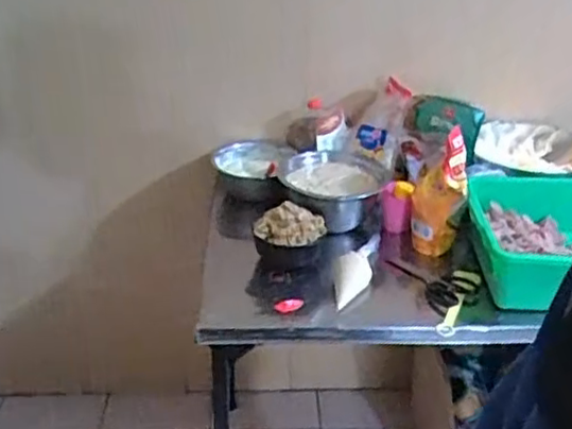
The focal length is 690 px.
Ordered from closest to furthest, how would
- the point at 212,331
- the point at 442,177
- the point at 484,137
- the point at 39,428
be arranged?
the point at 212,331 < the point at 442,177 < the point at 484,137 < the point at 39,428

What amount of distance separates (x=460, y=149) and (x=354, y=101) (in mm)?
365

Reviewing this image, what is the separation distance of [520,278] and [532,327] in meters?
0.087

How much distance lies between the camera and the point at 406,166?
150.6 cm

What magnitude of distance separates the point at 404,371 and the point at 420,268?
82.0 cm

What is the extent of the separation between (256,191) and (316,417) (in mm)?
784

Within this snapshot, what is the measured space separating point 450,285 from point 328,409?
0.872m

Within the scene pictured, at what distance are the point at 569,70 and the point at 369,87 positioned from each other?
0.441 meters

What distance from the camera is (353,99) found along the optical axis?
1.613 metres

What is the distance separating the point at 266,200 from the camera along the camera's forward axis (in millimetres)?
1488

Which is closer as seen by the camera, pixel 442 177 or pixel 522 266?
pixel 522 266

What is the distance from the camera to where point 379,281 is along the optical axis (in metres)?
1.429

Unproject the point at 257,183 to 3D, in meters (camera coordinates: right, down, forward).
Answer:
(-0.061, -0.067, 1.466)

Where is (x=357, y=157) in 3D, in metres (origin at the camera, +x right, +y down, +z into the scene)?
(0.155, -0.123, 1.496)

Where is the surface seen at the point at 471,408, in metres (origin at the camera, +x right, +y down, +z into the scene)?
(0.432, 0.451, 1.605)

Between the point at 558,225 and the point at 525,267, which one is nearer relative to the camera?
the point at 525,267

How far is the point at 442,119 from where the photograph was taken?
1484 mm

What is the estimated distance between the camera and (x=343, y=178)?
1.493 metres

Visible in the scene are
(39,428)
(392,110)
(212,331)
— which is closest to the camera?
(212,331)

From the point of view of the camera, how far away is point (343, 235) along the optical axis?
139.1cm

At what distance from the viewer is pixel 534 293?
3.999 ft

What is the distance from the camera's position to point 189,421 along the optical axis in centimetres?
203.1
